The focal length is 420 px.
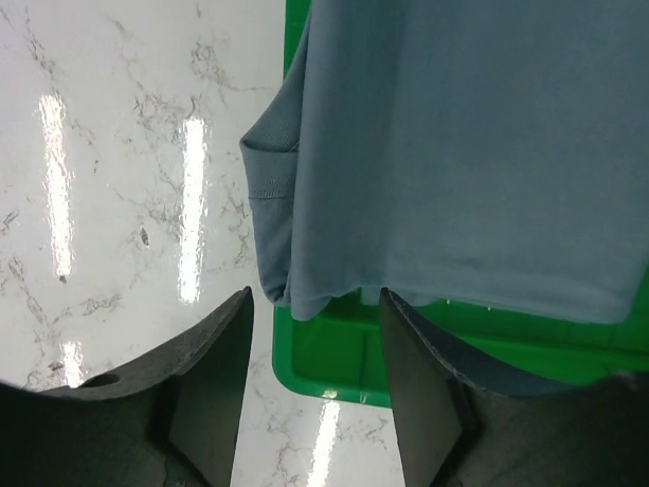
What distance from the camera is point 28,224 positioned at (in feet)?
0.96

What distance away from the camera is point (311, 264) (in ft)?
0.60

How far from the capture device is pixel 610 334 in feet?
0.84

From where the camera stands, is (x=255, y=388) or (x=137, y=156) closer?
(x=137, y=156)

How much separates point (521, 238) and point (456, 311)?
64 mm

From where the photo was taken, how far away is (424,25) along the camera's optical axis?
0.19m

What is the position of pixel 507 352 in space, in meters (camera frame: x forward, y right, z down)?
(0.253, 0.112, 0.067)

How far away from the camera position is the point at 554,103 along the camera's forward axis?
0.20 meters

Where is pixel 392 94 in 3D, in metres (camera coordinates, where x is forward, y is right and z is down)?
(0.200, 0.033, -0.072)

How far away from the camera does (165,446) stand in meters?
0.07

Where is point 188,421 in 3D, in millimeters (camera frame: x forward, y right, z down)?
(78, -26, 34)

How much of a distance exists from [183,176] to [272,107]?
0.379 feet

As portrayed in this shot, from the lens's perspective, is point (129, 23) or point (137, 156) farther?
point (137, 156)

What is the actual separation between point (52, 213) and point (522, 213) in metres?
0.30

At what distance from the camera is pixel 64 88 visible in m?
0.25

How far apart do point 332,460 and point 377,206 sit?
21.8cm

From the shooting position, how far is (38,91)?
257 millimetres

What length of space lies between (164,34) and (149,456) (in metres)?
0.24

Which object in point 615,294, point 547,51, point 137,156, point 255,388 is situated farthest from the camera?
point 255,388

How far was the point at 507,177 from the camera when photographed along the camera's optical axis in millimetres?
215

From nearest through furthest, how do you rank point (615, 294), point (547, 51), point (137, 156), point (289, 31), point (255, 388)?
point (289, 31) → point (547, 51) → point (615, 294) → point (137, 156) → point (255, 388)

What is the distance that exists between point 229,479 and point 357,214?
5.35 inches

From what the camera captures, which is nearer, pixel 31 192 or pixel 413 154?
pixel 413 154
